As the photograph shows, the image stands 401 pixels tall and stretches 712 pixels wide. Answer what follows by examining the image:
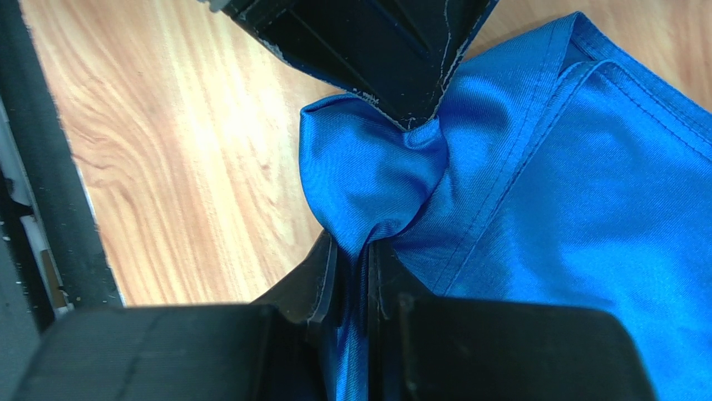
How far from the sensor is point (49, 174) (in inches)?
6.85

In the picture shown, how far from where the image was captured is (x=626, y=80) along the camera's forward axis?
0.469 feet

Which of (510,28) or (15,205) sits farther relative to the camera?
(15,205)

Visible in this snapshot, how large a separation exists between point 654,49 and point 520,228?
0.09m

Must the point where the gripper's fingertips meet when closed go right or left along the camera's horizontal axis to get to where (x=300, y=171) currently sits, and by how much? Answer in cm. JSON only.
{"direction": "left", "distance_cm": 1.9}

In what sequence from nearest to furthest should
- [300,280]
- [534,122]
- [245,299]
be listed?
[300,280] → [534,122] → [245,299]

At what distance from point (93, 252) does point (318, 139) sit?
13.2 cm

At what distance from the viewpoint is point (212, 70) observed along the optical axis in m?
0.15

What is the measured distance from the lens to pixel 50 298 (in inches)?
6.81

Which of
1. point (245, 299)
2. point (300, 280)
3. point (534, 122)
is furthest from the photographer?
point (245, 299)

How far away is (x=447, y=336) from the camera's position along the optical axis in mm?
32

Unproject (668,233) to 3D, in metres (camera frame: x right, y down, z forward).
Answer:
(0.134, 0.015, 0.150)

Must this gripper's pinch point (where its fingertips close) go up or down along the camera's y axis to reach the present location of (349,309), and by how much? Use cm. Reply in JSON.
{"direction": "down", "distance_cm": 1.9}

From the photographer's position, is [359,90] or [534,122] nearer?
[359,90]

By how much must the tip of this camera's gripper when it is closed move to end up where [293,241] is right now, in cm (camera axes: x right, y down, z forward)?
(-2.5, 0.1, 0.7)

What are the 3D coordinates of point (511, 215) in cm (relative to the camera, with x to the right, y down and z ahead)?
(6.7, 0.7, 14.9)

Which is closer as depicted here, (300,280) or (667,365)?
(300,280)

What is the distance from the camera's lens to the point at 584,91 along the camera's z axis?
0.14 meters

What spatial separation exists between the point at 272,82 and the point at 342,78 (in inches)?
2.33

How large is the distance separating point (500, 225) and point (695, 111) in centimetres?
8.9

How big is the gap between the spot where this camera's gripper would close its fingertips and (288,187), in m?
0.04

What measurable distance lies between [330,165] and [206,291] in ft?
0.27

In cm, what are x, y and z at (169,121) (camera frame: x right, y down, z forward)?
(-7.8, -3.4, 15.3)

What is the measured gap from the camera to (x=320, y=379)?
0.249 feet

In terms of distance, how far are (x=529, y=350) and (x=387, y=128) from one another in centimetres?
11.2

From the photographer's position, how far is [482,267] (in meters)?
0.15

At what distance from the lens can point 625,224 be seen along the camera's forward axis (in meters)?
0.15
